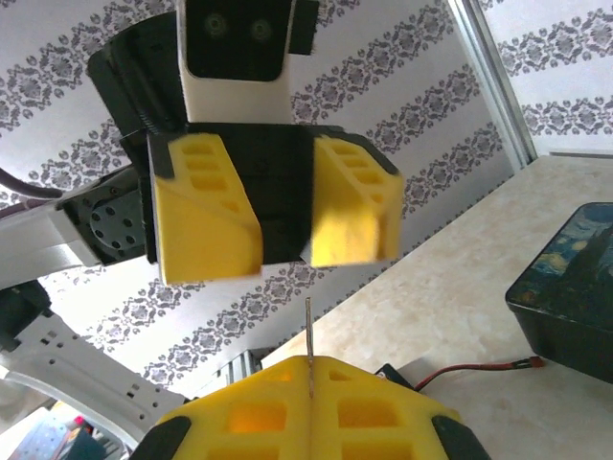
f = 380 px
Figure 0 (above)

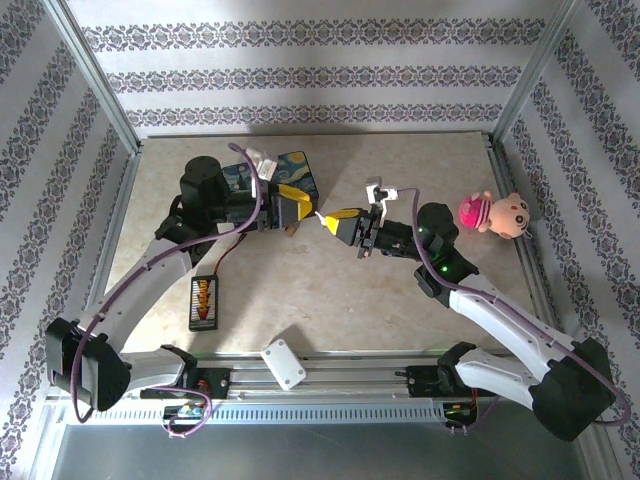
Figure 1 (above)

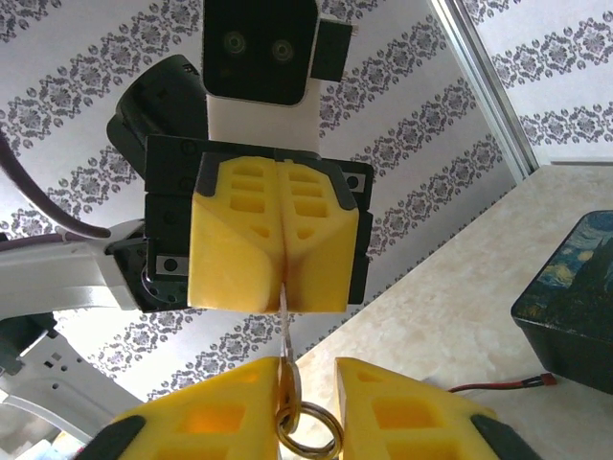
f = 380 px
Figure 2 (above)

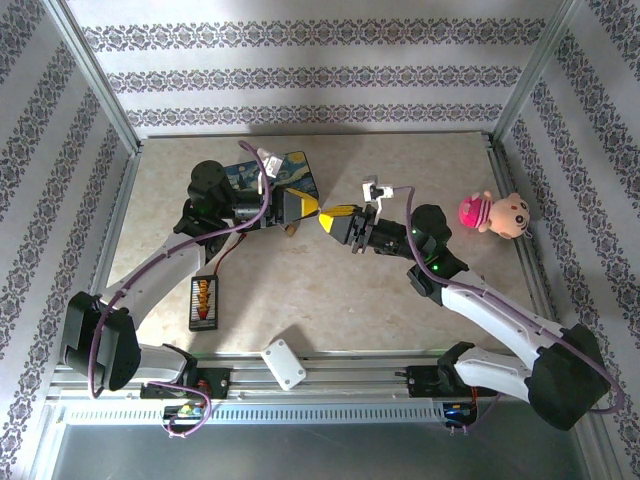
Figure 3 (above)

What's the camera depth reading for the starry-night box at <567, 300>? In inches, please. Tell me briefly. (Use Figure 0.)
Somewhere near 14.1 inches.

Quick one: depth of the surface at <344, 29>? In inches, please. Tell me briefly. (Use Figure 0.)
About 26.9 inches from the camera.

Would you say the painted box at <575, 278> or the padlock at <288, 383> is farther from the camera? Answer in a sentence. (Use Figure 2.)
The more distant is the painted box.

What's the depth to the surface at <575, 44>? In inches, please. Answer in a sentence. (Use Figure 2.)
I'd say 22.5 inches.

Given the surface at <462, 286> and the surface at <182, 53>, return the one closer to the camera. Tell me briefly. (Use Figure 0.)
Looks like the surface at <182, 53>.

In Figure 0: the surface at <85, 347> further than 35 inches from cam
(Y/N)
N

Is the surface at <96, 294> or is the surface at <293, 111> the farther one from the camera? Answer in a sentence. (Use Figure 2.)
It would be the surface at <96, 294>.

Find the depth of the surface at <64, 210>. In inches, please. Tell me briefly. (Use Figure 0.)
About 10.3 inches from the camera.

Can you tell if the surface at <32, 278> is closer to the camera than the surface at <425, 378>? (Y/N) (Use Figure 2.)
Y

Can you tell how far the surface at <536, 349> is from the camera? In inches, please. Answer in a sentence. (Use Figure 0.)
I'd estimate 16.3 inches.

